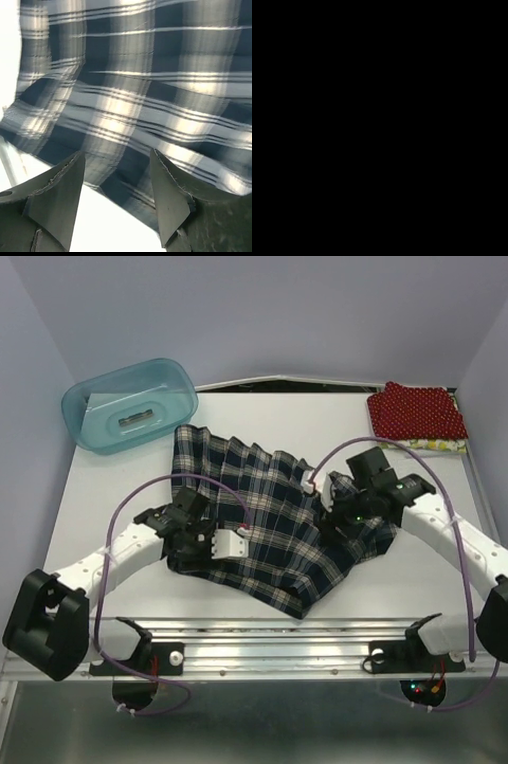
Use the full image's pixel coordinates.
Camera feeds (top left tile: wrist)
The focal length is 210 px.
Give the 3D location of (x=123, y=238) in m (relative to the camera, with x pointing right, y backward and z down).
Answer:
(-0.004, -0.298, 0.162)

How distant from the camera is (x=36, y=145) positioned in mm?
272

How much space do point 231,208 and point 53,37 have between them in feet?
0.881

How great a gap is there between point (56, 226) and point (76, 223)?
233 mm

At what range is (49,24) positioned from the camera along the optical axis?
0.250 m

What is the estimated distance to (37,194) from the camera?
2.87 inches

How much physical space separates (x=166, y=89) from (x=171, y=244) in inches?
7.31

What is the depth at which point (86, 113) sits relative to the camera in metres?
0.262

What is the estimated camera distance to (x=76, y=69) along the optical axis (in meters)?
0.258

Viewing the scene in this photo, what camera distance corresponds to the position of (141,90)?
0.252 m

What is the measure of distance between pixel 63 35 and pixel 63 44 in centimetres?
1.1

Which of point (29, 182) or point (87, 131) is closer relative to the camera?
point (29, 182)

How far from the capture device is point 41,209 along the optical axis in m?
0.075

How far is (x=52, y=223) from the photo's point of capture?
0.278 feet

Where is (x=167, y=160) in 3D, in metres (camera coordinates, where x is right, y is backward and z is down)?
(0.024, -0.118, 0.020)

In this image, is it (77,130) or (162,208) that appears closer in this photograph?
(162,208)

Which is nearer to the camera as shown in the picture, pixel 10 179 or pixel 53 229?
pixel 53 229
